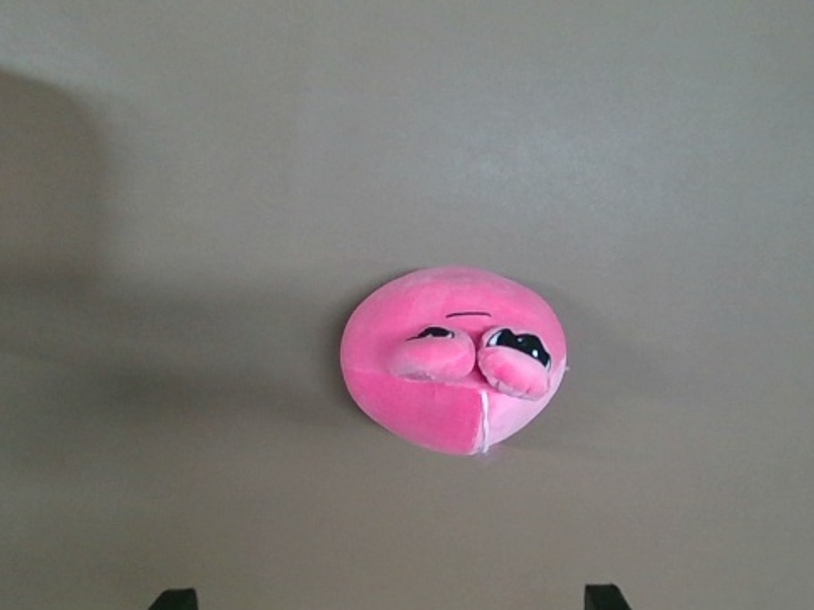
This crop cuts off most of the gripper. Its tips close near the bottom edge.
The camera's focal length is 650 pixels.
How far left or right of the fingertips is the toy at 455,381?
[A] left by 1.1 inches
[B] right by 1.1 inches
[B] right by 1.1 inches
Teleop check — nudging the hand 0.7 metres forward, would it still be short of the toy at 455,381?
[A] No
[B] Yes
[A] No
